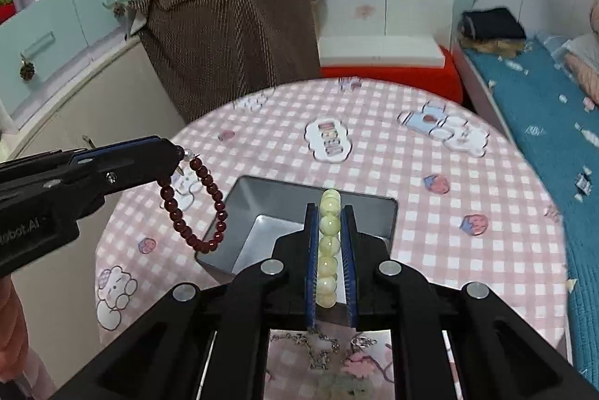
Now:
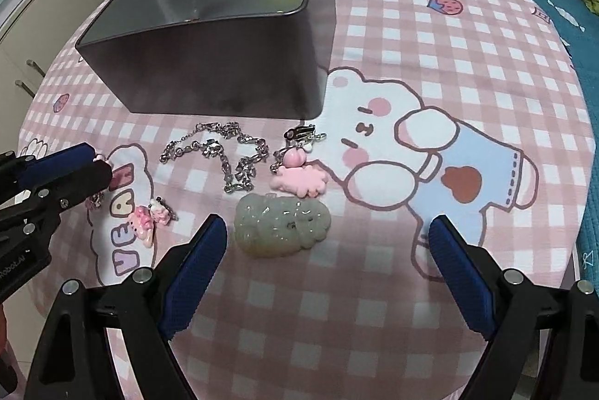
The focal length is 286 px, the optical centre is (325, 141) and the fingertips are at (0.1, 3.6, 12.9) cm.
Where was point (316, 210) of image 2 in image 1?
[366, 386]
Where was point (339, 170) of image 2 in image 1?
[382, 363]
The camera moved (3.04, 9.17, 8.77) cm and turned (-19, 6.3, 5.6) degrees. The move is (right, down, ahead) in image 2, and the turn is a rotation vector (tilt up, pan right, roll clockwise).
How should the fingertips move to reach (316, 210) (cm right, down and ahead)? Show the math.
Match in image 1: (366, 386)
Lens distortion: too large to triangulate
Depth ~ 12.8 cm
Right of the camera = (x - centre x) * depth / focal length = (316 - 325) * 12.8 / 286 = -0.4 cm
Down from the camera = (y - centre y) * depth / focal length = (210 - 141) * 12.8 / 286 = 3.1 cm
From the fingertips = (right, down, depth) - fingertips = (-0.4, 3.1, 12.8) - (0.1, 3.6, 12.9) = (-0.5, -0.5, -0.1) cm
Would closing now pinch that exact spot? yes
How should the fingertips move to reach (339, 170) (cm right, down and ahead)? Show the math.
Match in image 1: (382, 363)
Lens distortion: too large to triangulate
Depth ~ 13.8 cm
Right of the camera = (x - centre x) * depth / focal length = (339 - 325) * 13.8 / 286 = 0.7 cm
Down from the camera = (y - centre y) * depth / focal length = (170 - 141) * 13.8 / 286 = 1.4 cm
From the fingertips = (right, down, depth) - fingertips = (0.7, 1.4, 13.8) - (0.1, 3.6, 12.9) = (0.6, -2.2, 0.9) cm
Would closing now pinch that exact spot? no
